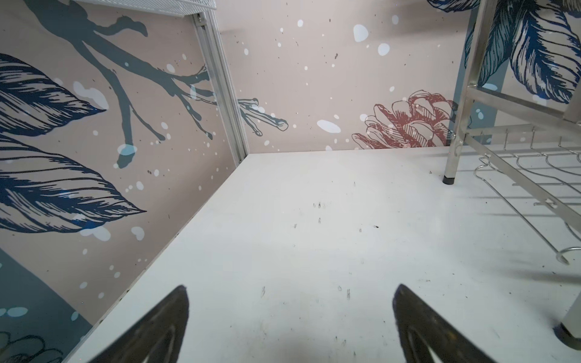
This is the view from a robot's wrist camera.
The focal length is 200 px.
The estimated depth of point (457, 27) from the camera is 407 millimetres.
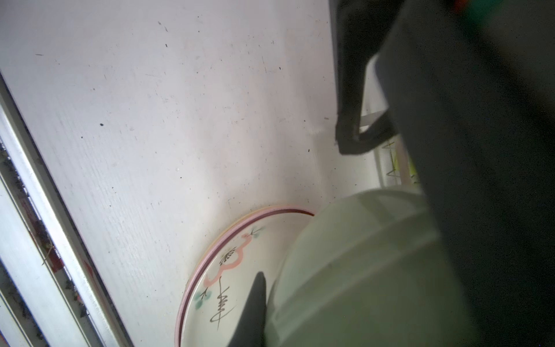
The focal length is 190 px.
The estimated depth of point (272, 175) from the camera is 241 millimetres.
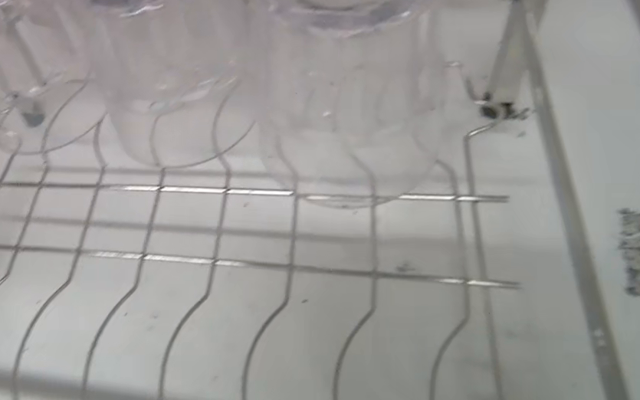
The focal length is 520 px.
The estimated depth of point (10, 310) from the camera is 265 millimetres.
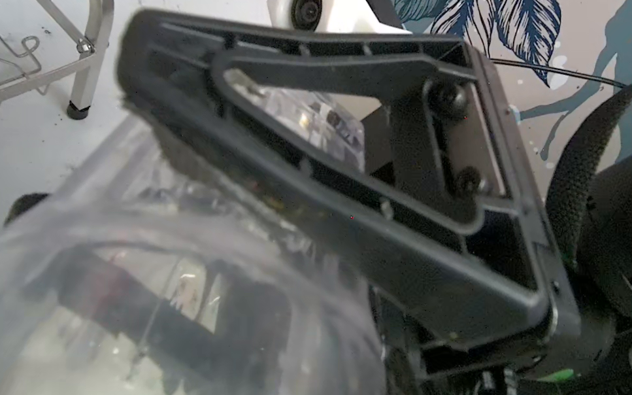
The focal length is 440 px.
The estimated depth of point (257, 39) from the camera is 83 millimetres.
